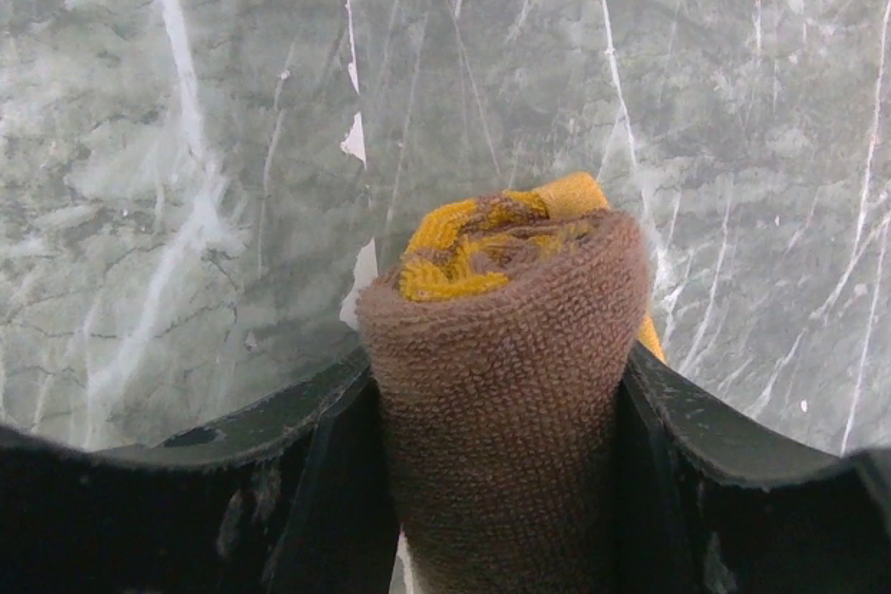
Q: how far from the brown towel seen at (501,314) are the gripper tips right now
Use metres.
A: Approx. 0.05 m
